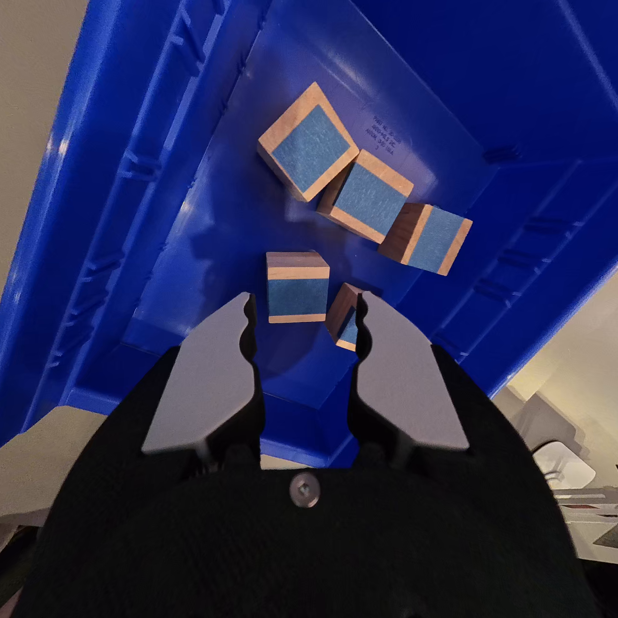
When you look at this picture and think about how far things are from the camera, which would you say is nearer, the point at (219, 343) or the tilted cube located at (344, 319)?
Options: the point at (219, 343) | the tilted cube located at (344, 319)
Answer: the point at (219, 343)
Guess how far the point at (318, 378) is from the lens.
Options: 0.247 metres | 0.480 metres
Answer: 0.247 metres
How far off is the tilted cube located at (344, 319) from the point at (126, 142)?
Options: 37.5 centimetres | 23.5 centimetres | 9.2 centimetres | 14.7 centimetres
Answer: 14.7 centimetres
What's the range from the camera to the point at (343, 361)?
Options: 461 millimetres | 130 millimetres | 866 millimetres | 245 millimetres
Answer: 245 millimetres
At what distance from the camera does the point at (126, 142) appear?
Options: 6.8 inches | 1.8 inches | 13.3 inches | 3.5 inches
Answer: 3.5 inches
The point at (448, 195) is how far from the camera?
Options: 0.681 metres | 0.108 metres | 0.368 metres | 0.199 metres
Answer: 0.199 metres
